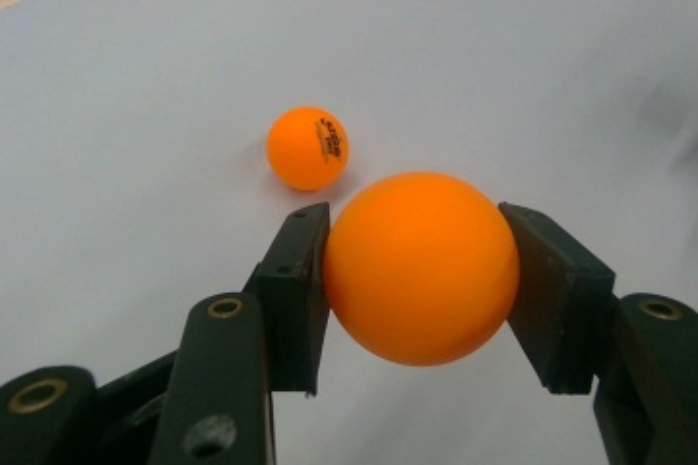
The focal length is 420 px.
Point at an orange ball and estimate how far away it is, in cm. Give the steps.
Position in the image: (419, 270)
Edges: (324, 269), (518, 269)
Span in pixels = 518 - 324 = 194 px
Actual span: about 4.0 cm
Depth = focal length * actual span / span in pixels = 420 * 4.0 / 194 = 8.7 cm
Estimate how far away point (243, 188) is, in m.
0.22
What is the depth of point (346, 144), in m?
0.20
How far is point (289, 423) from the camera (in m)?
0.17
